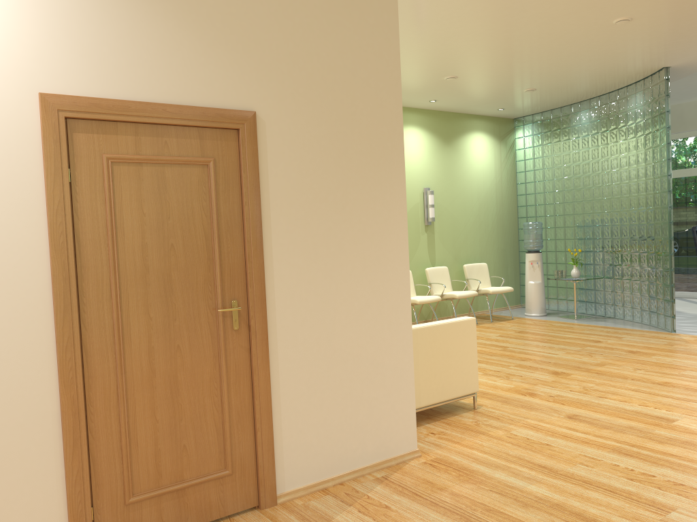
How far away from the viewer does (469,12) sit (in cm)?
531

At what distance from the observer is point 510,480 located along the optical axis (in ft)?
11.3

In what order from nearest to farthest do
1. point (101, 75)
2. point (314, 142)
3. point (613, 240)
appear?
1. point (101, 75)
2. point (314, 142)
3. point (613, 240)

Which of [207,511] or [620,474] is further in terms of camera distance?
[620,474]

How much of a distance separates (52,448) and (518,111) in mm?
9067

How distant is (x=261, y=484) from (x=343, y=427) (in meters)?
0.59

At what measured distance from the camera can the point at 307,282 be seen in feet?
11.1

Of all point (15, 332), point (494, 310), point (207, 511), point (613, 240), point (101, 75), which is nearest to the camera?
point (15, 332)

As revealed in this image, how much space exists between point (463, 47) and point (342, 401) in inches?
170

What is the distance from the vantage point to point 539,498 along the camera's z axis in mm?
3202

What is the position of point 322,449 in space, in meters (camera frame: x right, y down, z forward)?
(-0.15, 1.08, 3.46)

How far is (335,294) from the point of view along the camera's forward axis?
3.50 metres

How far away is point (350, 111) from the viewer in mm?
3556

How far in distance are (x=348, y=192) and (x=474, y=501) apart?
185cm

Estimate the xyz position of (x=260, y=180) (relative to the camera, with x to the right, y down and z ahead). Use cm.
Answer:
(-47, -43, 322)

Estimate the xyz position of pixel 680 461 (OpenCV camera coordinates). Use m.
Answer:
(1.98, 1.20, 3.61)

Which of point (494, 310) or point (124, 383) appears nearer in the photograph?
point (124, 383)

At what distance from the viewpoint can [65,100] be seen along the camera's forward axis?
2.64 m

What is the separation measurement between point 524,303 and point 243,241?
27.7 feet

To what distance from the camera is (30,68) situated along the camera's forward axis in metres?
2.58

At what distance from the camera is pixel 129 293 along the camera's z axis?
2.84 m

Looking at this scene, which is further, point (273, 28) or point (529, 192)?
point (529, 192)

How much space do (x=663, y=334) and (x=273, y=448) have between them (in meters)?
6.20
